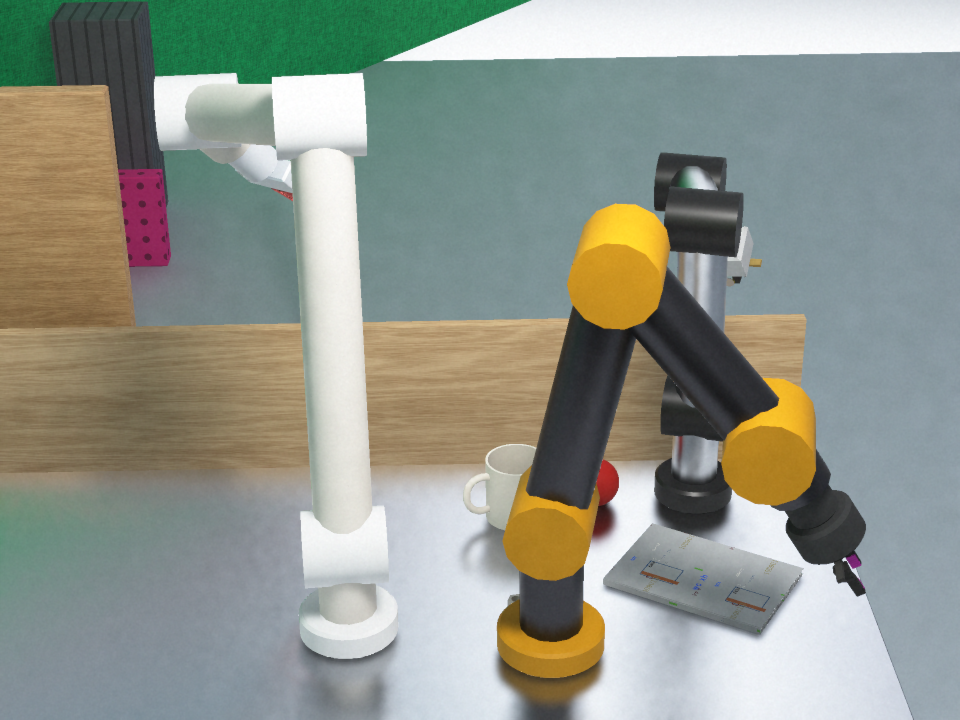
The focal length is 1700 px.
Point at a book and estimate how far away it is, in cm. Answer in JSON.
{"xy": [704, 577], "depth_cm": 216.0}
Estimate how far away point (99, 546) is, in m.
2.253
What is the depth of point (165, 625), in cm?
209.7
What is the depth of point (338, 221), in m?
1.887
